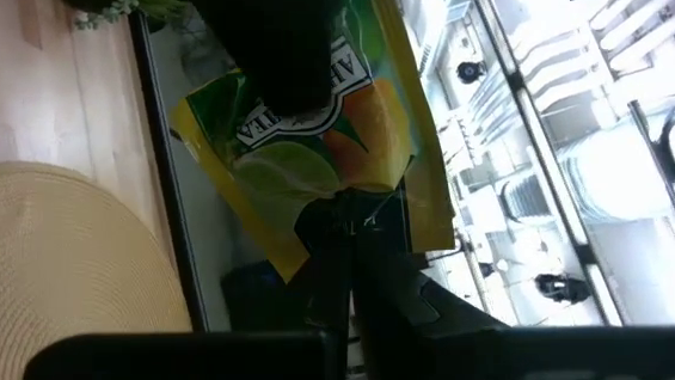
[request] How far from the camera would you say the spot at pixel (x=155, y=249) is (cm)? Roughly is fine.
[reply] 47 cm.
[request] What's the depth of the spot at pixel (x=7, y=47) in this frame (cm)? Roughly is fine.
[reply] 33 cm.
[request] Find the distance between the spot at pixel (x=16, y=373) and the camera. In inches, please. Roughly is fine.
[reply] 10 in.
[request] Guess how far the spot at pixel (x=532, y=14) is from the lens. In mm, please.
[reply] 2926 mm.
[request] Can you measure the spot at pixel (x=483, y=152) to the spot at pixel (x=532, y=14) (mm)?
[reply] 1420 mm.
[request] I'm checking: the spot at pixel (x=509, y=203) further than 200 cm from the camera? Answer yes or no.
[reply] Yes.
